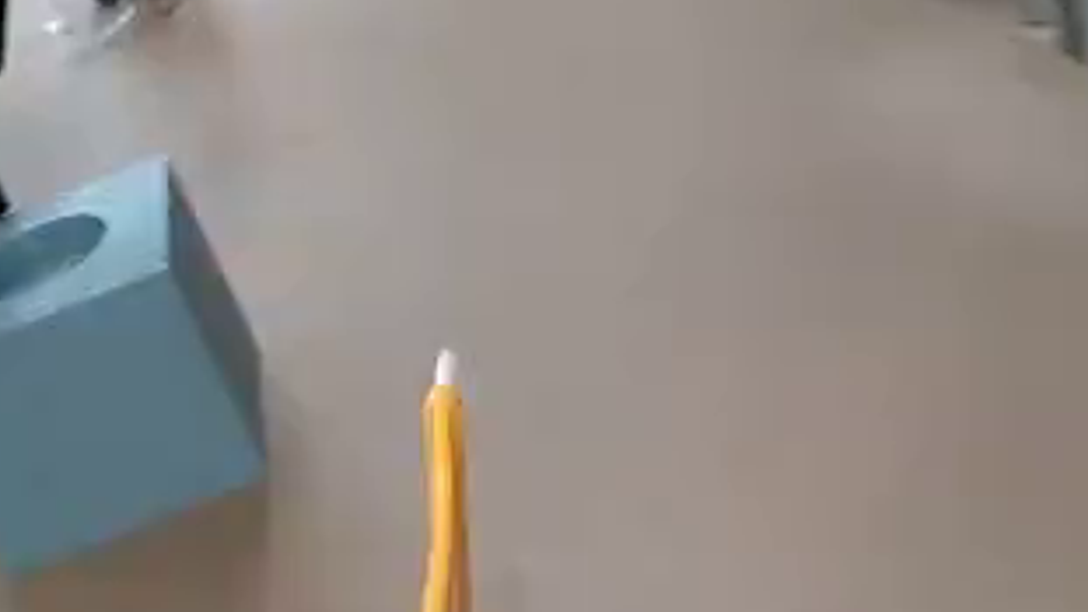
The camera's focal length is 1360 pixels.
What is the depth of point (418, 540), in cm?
37.7
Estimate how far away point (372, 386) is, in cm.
45.5
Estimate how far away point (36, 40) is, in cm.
104.1
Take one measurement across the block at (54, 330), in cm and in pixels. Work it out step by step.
Actual size ~ 11.0 cm
Opposite edges: (9, 219), (135, 530)
Size in the image = sqrt((135 - 9)**2 + (530 - 219)**2) = 336 px
